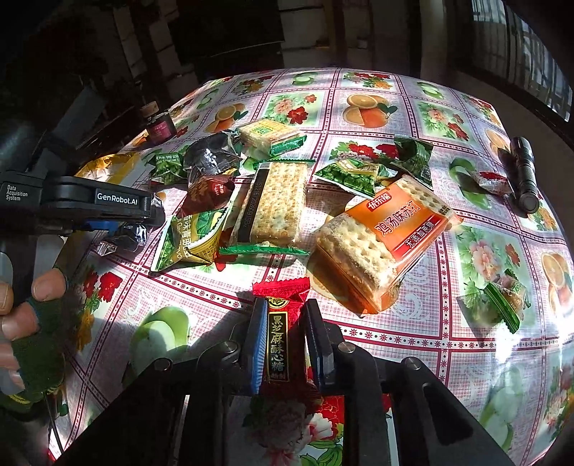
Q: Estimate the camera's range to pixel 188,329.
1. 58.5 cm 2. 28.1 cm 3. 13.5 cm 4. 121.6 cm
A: 3.
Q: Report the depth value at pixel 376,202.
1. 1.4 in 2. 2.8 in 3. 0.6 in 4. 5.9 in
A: 4.
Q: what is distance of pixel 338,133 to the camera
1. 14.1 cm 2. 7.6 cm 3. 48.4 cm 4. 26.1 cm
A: 4.
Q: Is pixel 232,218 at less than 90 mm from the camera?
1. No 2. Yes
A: 1.
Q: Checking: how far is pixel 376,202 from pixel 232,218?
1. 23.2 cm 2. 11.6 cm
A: 2.
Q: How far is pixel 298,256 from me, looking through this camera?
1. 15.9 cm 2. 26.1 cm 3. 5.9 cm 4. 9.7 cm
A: 1.
